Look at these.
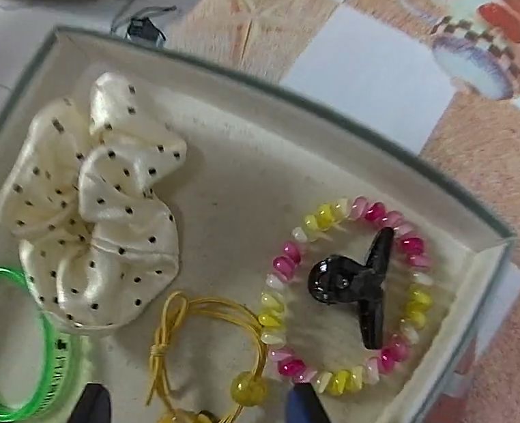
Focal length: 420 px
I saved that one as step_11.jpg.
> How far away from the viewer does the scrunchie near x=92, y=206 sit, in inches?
5.5
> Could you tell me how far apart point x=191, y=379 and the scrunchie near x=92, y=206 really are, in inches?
3.1
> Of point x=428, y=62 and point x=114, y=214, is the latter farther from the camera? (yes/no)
No
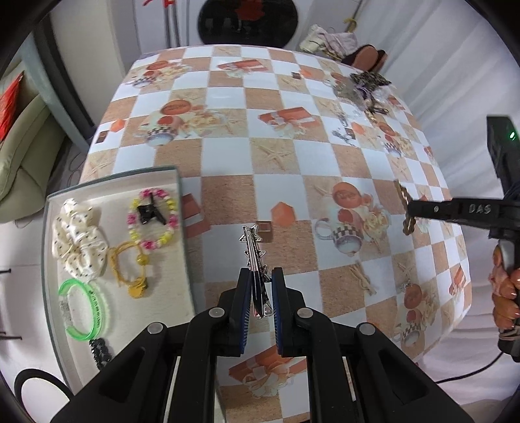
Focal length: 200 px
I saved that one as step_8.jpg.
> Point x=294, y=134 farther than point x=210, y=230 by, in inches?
2.6
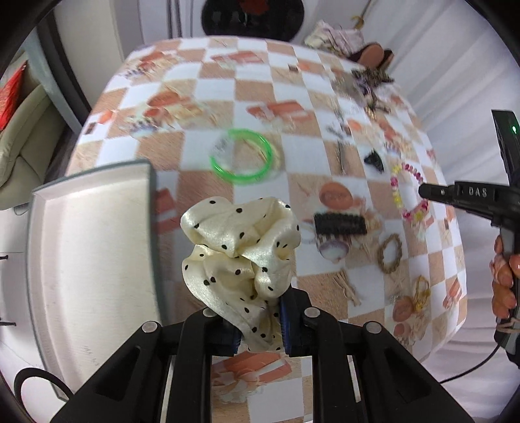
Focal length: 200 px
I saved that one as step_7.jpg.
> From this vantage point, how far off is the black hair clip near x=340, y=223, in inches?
9.4
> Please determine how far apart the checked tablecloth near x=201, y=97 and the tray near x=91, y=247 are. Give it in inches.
10.4
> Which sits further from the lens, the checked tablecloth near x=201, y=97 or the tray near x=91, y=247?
checked tablecloth
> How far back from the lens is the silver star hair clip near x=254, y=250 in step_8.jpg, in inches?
5.3
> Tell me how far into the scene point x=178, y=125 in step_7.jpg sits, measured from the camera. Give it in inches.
9.4
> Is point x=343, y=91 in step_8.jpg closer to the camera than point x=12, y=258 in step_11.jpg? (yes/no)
No
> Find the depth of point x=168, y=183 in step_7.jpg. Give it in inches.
8.5
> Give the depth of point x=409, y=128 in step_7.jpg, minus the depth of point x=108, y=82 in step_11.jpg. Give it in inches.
8.6
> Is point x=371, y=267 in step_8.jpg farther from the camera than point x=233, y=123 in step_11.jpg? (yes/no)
Yes
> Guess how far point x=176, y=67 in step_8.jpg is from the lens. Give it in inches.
11.7
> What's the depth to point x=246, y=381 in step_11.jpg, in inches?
5.6
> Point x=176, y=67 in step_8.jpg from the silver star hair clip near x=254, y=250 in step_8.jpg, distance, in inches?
16.4
